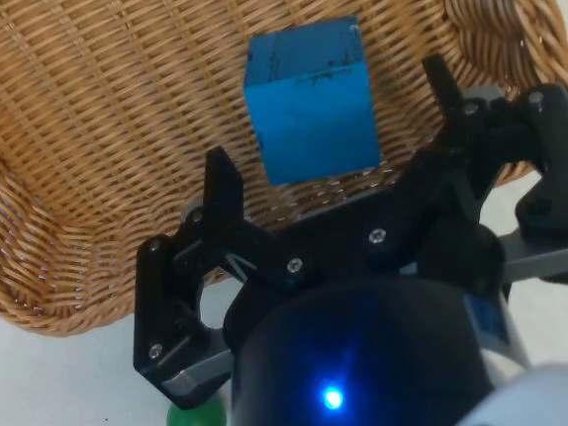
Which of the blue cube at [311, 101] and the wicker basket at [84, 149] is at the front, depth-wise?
The blue cube sits closer.
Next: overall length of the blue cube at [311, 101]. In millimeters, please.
Around 70 mm long.
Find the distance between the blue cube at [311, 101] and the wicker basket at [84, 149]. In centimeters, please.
About 13.9 cm.
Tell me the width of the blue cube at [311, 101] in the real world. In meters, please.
Best guess: 0.048 m.
